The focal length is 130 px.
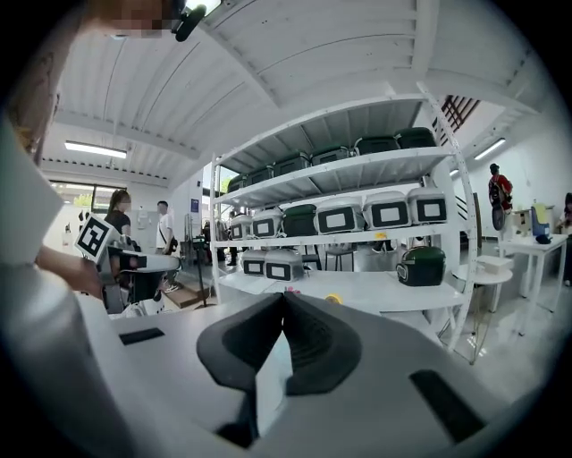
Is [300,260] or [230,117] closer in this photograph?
[300,260]

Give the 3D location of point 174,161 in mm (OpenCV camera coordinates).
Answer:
(-2670, -1543, 2499)

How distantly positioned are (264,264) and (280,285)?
259 mm

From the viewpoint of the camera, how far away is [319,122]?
87.3 centimetres

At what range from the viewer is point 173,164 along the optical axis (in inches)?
102.33

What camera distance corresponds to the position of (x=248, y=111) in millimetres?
1651

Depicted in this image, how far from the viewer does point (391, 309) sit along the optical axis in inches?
21.03

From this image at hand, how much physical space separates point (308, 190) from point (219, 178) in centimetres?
490.3

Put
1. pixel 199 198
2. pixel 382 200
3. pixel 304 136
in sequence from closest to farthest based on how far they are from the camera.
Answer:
pixel 382 200, pixel 304 136, pixel 199 198

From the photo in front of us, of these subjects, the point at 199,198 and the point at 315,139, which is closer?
the point at 315,139

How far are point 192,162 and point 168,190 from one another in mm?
1612

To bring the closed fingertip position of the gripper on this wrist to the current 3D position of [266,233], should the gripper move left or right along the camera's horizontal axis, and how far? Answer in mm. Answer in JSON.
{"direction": "left", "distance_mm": 160}

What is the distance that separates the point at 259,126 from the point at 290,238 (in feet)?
6.473

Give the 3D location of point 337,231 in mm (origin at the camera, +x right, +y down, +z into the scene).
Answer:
(336, 35, 857)

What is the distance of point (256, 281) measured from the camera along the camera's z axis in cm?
111.0

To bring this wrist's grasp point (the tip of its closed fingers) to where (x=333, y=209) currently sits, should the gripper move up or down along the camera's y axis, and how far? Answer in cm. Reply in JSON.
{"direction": "up", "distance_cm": 16.1}

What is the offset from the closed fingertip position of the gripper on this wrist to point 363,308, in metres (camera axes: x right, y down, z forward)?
(0.412, 0.381, 0.484)

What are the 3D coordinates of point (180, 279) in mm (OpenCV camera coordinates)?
(-2327, 1185, 2420)

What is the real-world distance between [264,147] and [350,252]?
1880 millimetres

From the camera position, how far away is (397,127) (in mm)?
809

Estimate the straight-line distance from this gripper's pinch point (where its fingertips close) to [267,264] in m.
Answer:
1.119

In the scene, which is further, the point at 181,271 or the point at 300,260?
the point at 181,271

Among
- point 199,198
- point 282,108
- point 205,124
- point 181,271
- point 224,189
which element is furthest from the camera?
point 224,189

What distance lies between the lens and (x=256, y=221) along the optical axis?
1198mm

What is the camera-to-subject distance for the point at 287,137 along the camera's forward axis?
105.3 cm

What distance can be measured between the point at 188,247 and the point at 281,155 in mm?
3590

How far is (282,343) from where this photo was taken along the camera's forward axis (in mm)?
409
